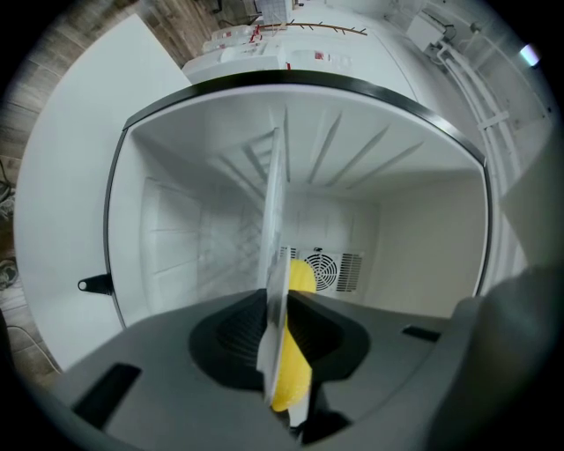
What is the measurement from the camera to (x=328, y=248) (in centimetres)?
26.6

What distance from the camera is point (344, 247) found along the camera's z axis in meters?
0.263

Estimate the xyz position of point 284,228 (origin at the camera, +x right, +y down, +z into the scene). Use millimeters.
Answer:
(6, 7, 274)

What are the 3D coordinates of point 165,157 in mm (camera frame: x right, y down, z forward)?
(-152, -90, 131)

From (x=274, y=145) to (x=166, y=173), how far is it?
16.2 cm

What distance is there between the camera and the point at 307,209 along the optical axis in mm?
269

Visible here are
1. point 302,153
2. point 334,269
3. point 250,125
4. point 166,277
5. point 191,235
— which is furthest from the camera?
point 334,269

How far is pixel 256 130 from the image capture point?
0.107 metres

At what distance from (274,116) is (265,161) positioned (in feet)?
0.262

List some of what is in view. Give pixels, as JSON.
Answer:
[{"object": "corn", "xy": [293, 365]}, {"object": "plate", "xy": [278, 265]}]

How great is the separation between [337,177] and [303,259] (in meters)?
0.168

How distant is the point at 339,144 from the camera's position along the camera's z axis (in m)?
0.112

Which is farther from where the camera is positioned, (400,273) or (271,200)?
(400,273)

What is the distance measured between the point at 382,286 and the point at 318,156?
275 millimetres

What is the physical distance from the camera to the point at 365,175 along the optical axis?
0.540ft

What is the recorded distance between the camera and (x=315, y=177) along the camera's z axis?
207 millimetres

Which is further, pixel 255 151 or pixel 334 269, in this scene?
pixel 334 269

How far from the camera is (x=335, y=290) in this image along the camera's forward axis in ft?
0.870
